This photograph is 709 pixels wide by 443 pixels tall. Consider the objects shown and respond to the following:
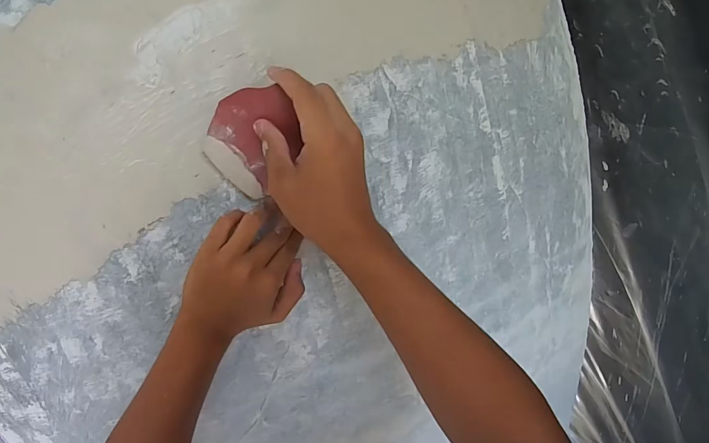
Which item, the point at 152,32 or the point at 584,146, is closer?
the point at 152,32

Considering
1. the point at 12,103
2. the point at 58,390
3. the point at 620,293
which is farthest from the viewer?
the point at 620,293

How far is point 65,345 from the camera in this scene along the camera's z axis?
32.9 cm

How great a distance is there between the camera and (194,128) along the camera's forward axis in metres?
0.340

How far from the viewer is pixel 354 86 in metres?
0.391

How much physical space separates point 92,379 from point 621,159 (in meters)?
0.784

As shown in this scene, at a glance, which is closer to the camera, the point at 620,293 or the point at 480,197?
the point at 480,197

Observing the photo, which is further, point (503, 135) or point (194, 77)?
point (503, 135)

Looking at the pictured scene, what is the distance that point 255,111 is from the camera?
1.037ft

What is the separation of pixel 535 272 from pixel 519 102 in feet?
0.779

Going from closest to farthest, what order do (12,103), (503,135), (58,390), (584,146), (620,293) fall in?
1. (12,103)
2. (58,390)
3. (503,135)
4. (584,146)
5. (620,293)

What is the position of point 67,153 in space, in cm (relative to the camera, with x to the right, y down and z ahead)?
(-24.9, -6.1, 29.7)

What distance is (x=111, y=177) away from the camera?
1.045 ft

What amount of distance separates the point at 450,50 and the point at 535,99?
14.7 cm

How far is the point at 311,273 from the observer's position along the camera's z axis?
0.421 metres

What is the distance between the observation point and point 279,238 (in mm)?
361

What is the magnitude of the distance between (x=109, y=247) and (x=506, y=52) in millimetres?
488

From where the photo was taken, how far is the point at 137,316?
35.3cm

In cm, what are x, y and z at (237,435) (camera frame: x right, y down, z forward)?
(-12.9, 25.7, 43.2)

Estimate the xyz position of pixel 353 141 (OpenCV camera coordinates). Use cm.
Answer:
(0.0, -5.8, 29.8)

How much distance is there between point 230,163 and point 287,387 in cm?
26.1

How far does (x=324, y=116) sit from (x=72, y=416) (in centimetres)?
41.7

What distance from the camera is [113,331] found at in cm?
34.7
